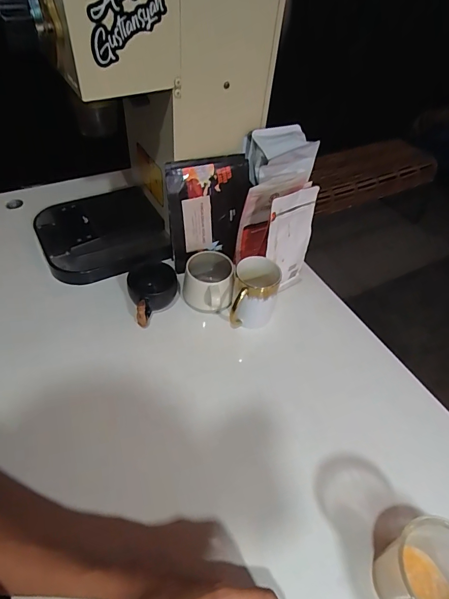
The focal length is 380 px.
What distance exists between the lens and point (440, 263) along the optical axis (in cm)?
180.5

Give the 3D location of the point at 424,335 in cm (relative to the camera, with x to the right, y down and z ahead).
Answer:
(95.3, 17.0, 179.3)

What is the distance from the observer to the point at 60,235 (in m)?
0.671

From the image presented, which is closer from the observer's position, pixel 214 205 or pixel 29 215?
pixel 214 205

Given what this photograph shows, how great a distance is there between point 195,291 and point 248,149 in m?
0.241

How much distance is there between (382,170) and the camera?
1774mm

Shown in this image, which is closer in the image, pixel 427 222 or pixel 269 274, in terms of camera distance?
pixel 269 274

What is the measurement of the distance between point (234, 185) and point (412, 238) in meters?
1.758

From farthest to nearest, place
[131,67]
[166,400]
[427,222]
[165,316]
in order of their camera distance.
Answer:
[427,222] > [165,316] > [166,400] > [131,67]

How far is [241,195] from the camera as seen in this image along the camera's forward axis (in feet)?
2.071

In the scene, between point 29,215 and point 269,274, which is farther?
point 29,215

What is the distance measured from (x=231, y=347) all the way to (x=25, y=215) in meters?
0.497

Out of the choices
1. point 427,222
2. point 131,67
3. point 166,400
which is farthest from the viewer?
point 427,222

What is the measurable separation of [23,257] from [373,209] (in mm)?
1781

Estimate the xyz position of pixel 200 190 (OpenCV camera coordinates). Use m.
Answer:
(-0.037, -0.173, 0.598)

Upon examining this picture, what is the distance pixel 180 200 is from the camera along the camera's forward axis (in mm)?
605

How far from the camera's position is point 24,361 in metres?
0.567

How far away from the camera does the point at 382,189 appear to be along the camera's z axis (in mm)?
1782

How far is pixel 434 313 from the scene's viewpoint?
180.3 centimetres

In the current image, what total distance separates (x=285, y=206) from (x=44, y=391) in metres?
0.445

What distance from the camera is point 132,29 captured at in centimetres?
42.3

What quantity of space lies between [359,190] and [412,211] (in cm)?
47.9

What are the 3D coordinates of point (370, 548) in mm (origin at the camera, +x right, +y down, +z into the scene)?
(166, 283, 429)
